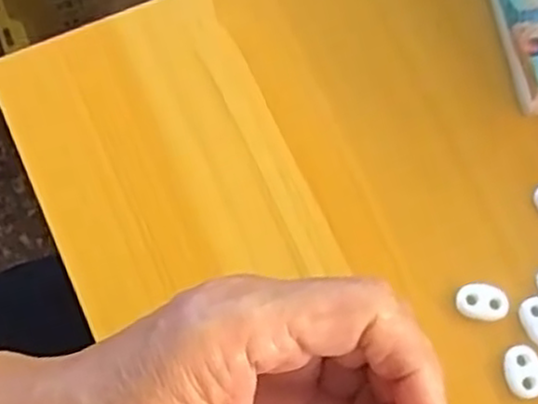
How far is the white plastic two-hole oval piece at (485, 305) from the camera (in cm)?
32.8
